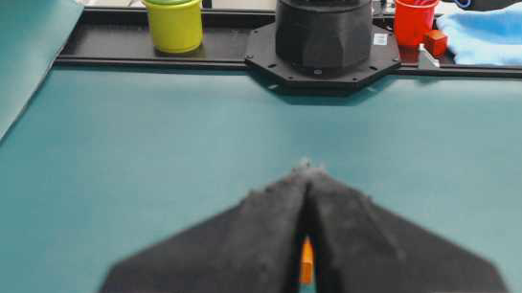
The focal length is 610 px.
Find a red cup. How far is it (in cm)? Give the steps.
Position in the image: (414, 16)
Endpoints: (394, 21), (433, 22)
Apparent size = √((433 − 394)² + (22 − 21)²) = 39 px
Real size ≈ 5.6 cm
Depth = focal length × real size / apparent size = 610 × 5.6 / 39 = 87.6 cm
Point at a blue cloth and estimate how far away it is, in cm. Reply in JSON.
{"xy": [503, 33], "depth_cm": 91.1}
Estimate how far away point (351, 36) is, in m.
0.768
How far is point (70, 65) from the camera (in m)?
0.841
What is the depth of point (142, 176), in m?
0.611
